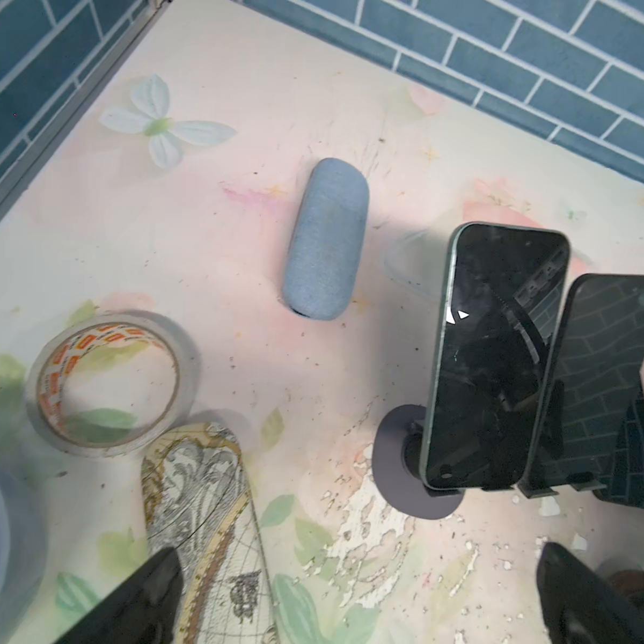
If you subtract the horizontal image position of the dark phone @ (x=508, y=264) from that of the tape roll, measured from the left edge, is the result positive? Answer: no
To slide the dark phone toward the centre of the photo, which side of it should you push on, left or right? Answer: right
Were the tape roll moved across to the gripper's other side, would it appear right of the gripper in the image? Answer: yes
